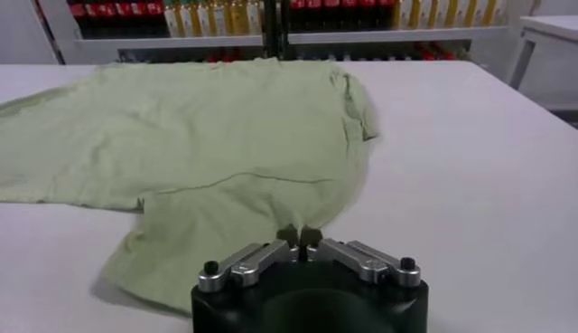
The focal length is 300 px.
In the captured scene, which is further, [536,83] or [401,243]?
[536,83]

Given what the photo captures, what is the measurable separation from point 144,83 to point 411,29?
3.633 feet

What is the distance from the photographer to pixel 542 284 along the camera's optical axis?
19.6cm

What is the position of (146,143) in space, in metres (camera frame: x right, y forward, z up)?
(-0.181, 0.371, 0.033)

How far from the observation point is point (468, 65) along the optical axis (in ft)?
1.927

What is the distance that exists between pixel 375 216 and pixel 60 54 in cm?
167.7

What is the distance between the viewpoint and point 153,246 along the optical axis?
224mm

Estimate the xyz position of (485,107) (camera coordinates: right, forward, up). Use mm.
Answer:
(278, 427, 90)

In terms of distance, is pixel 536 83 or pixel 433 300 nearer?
pixel 433 300

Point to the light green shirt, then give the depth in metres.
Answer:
(208, 136), 0.381 metres

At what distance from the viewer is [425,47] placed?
1428 millimetres

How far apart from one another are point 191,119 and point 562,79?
2478 mm

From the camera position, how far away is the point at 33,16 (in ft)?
6.398

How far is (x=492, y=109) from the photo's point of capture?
42.1 cm

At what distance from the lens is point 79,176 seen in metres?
0.312

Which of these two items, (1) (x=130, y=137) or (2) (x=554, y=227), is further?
(1) (x=130, y=137)

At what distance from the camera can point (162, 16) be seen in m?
1.314

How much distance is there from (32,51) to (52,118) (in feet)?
7.643
